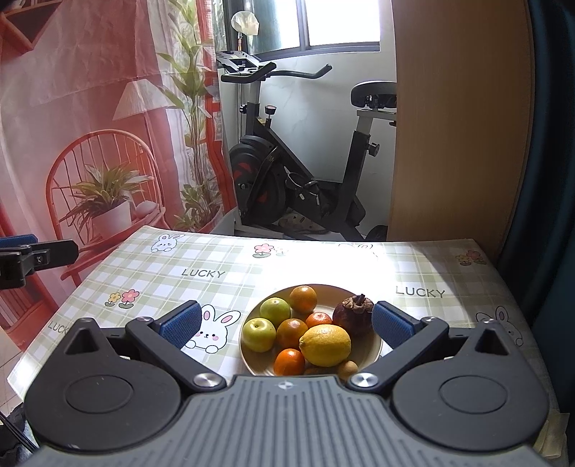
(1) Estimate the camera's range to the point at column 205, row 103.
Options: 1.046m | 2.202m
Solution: 1.046m
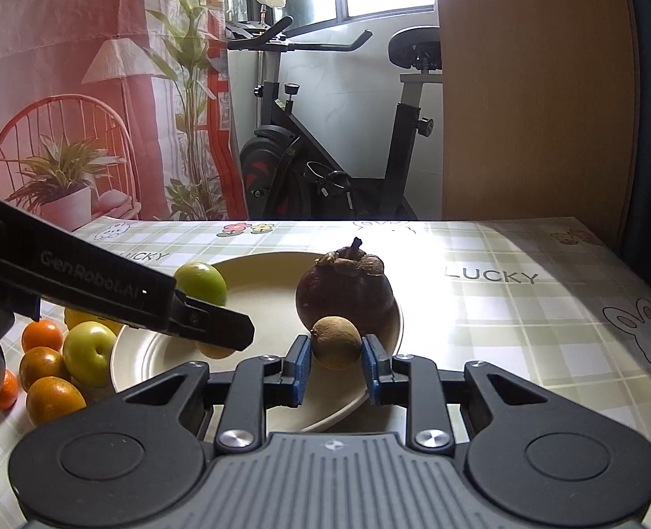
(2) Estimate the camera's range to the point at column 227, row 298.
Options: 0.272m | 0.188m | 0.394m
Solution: 0.272m
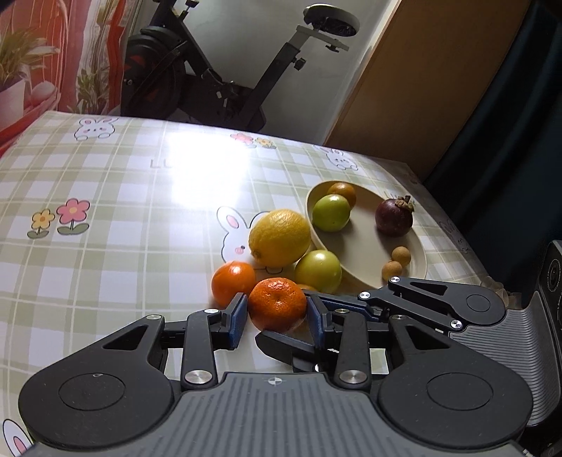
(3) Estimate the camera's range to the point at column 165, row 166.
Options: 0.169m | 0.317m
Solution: 0.317m
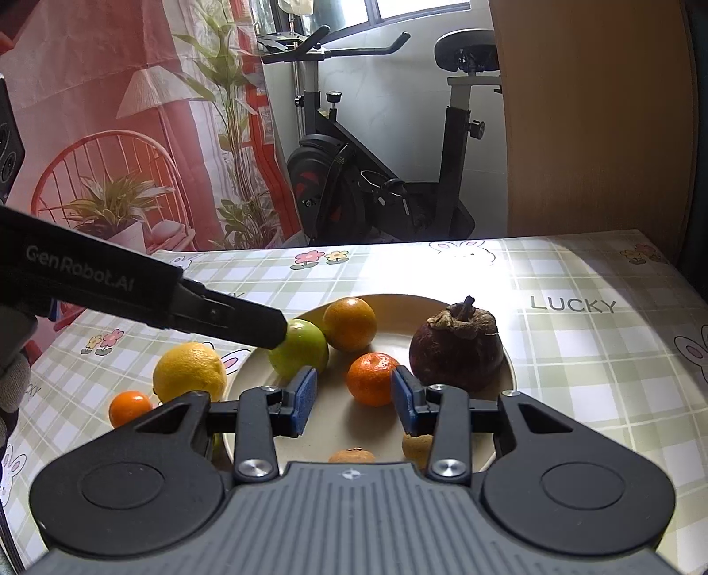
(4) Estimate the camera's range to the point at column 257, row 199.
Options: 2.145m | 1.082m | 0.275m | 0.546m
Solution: 1.082m
